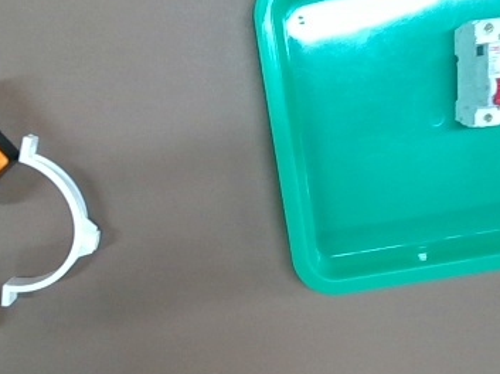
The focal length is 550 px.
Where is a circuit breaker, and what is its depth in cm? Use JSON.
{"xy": [497, 63], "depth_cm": 38.0}
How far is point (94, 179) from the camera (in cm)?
46.8
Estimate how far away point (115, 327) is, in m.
0.507
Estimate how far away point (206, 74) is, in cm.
44.3
